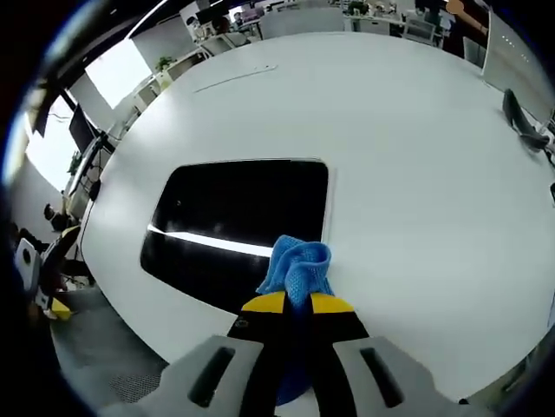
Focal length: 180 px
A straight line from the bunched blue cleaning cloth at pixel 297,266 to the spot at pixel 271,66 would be 49.5 cm long.
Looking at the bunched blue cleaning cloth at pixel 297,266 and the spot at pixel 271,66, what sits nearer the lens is the bunched blue cleaning cloth at pixel 297,266.
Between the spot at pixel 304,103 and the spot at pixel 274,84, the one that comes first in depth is the spot at pixel 304,103.
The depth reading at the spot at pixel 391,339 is 9.9 cm.
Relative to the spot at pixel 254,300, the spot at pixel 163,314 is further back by 5.7 cm.
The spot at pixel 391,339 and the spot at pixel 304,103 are 30.5 cm apart.
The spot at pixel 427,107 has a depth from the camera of 19.6 cm.
